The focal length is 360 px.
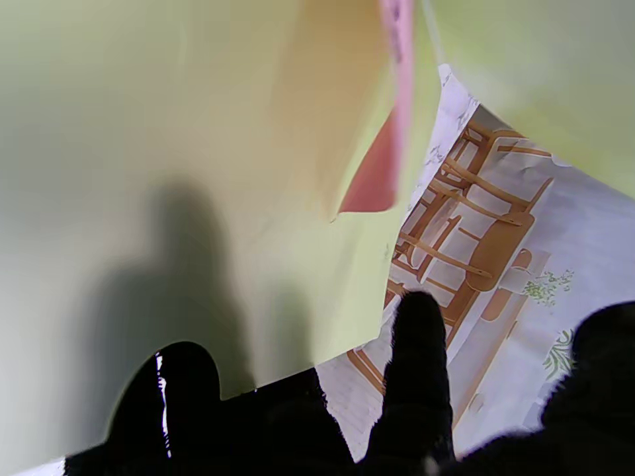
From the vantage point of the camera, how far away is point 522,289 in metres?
0.596

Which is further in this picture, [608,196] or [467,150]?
[467,150]

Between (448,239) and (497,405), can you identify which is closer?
(497,405)

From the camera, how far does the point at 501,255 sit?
64.0 centimetres

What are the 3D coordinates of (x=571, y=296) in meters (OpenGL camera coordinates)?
(0.392, -0.091, -0.566)

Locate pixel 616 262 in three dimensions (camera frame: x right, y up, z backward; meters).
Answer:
(0.465, -0.039, -0.571)

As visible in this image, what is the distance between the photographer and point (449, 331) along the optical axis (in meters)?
0.598

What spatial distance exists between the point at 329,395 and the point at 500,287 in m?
0.334

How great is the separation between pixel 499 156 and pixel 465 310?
325 millimetres

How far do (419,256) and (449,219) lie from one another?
100mm

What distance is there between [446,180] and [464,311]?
26.1 centimetres

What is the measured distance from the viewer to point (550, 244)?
62.3cm

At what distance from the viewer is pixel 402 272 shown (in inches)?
25.93

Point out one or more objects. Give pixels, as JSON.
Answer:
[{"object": "folder", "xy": [90, 166]}, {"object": "receipt", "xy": [384, 166]}]

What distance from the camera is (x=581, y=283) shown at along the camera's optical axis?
571 mm

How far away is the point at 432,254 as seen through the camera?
2.194 ft

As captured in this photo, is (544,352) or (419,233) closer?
(544,352)

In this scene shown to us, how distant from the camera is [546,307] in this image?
56.9 centimetres
